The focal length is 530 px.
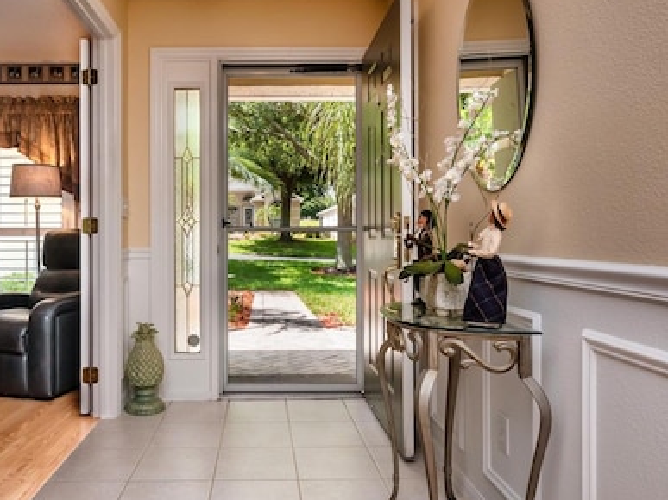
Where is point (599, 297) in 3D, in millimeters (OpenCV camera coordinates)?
(604, 109, 1295)

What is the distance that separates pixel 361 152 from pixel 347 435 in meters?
1.77

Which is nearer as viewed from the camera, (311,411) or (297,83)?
(311,411)

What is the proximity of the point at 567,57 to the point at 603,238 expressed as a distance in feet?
1.60

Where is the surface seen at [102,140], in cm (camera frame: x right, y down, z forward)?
(-129, -61, 286)

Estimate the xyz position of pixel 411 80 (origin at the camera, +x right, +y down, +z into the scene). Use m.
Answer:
(0.35, -0.78, 2.50)

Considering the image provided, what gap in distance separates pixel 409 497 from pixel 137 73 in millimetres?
2792

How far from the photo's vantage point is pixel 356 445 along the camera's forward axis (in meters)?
2.62

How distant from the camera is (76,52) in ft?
14.3

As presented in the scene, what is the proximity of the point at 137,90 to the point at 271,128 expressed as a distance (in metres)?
1.39

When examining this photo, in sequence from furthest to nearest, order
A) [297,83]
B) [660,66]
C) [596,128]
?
[297,83], [596,128], [660,66]

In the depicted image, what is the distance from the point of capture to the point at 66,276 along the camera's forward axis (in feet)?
12.3

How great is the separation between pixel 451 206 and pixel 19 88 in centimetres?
424

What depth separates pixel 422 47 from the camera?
2.63m

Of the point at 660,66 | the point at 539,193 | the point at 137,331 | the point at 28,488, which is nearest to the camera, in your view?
the point at 660,66

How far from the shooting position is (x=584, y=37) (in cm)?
135

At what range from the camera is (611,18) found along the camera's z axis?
1239 mm

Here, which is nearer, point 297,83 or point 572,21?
point 572,21

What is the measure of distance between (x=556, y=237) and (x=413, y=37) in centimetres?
161

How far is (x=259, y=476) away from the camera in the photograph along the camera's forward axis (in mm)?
2229

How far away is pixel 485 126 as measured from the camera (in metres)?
1.83

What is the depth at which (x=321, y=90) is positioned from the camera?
13.3ft

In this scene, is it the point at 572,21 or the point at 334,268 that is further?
the point at 334,268
